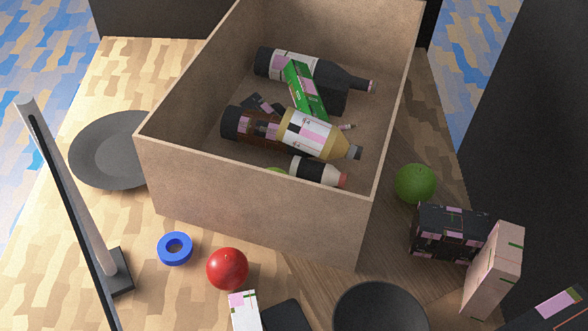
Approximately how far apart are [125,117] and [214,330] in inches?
21.60

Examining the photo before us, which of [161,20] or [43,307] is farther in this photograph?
[161,20]

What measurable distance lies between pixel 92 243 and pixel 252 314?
27.8 centimetres

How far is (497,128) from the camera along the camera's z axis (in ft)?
4.550

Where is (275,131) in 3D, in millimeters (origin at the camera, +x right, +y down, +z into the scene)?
(-39, -70, 988)

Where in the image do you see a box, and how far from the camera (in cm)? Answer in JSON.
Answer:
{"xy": [493, 270], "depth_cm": 71.0}

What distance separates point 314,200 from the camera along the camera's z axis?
75.0cm

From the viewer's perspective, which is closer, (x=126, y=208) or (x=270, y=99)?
(x=126, y=208)

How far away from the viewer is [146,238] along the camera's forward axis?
2.978ft

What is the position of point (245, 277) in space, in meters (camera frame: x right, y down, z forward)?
(-0.084, 0.191, 0.818)

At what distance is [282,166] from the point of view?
103.2 centimetres

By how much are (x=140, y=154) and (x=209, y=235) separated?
212 millimetres

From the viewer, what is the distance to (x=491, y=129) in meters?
1.426

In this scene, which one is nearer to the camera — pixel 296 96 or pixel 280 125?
pixel 280 125

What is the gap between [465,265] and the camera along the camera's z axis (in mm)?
893

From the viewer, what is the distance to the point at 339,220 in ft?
2.514

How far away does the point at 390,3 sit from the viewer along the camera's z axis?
1.111 metres

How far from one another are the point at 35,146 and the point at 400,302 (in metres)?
1.606
